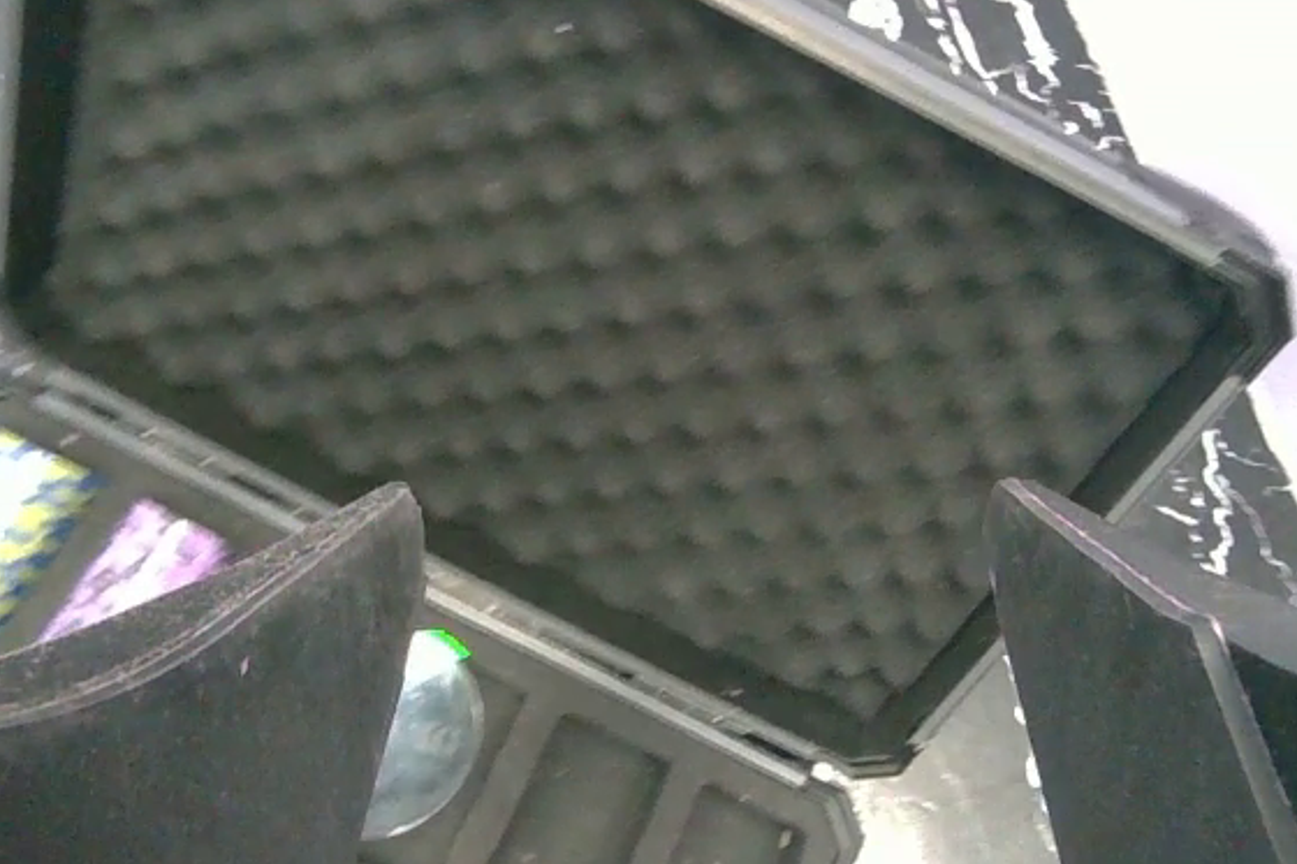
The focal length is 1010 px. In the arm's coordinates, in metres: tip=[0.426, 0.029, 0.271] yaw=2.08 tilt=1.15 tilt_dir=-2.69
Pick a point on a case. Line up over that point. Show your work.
Case: pixel (503, 221)
Spot straight below the gripper: (636, 585)
Gap right in the image ~ -0.043 m
Gap up in the image ~ 0.099 m
Image right, in the arm's axes = (cos(yaw), sin(yaw)) = (cos(2.08), sin(2.08)) = (-0.487, 0.873)
Image up, in the arm's axes = (-sin(yaw), cos(yaw)) = (-0.873, -0.487)
Move = gap right * image right + gap up * image up = -0.043 * (-0.487, 0.873) + 0.099 * (-0.873, -0.487) = (-0.065, -0.086) m
Goal = tip + move = (0.426, 0.029) + (-0.065, -0.086) = (0.361, -0.057) m
Length of the move = sqrt((-0.065)**2 + (-0.086)**2) = 0.108 m
Already lined up (within 0.02 m)? 0.108 >= 0.02, so no
